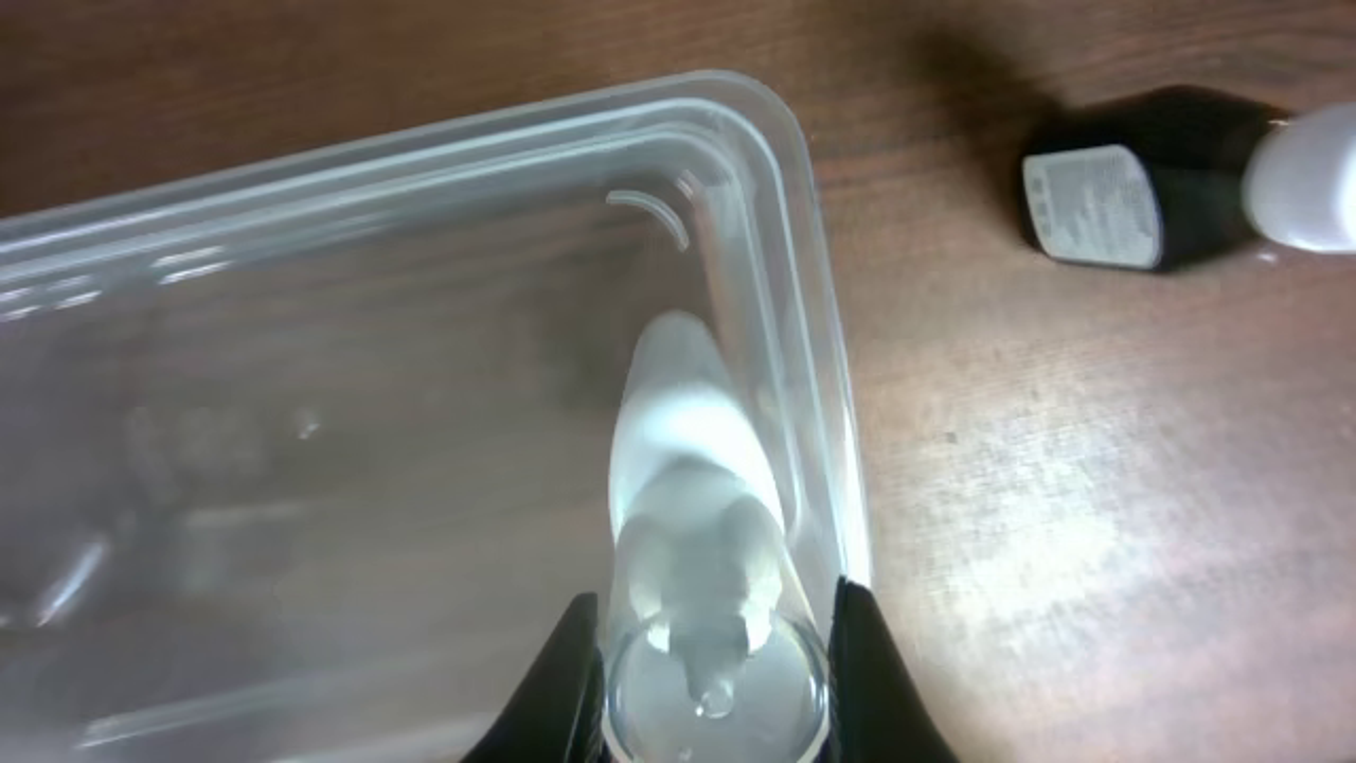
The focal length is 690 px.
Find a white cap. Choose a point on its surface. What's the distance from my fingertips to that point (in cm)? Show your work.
Where the fingertips would meet: pixel (670, 631), depth: about 9.5 cm
White cap: pixel (1301, 168), depth: about 14.2 cm
Ahead = object depth - fingertip depth = 14.2 - 9.5 = 4.7 cm
Right of the fingertips: about 13.1 cm
Down from the fingertips: about -7.9 cm
Distance = sqrt(ahead^2 + right^2 + down^2) = sqrt(4.7^2 + 13.1^2 + (-7.9)^2) = 16.0 cm
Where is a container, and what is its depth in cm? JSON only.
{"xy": [323, 329], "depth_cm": 23.6}
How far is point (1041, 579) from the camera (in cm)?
28.2
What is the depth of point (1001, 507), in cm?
27.2
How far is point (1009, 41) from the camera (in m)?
0.230
